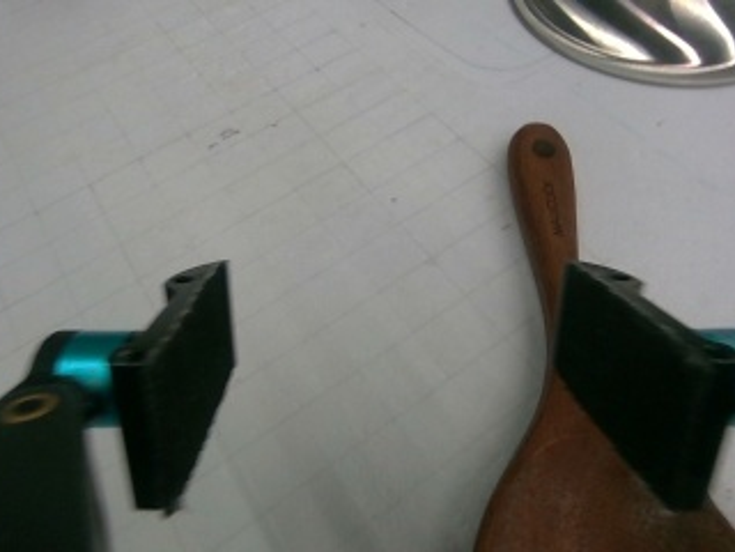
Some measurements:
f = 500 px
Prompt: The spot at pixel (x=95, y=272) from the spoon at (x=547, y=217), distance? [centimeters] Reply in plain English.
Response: They're about 16.9 centimeters apart.

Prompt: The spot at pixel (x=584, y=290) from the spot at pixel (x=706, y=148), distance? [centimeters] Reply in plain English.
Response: They're about 15.7 centimeters apart.

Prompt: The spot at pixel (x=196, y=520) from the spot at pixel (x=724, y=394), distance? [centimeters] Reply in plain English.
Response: They're about 13.4 centimeters apart.

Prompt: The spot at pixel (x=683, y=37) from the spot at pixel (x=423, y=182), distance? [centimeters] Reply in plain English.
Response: They're about 14.1 centimeters apart.

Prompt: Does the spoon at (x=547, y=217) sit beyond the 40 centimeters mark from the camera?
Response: no

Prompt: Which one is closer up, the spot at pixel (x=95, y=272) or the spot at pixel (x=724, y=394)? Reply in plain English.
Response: It's the spot at pixel (x=724, y=394).

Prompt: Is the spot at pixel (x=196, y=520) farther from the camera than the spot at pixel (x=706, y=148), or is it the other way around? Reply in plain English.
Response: It's the spot at pixel (x=706, y=148).

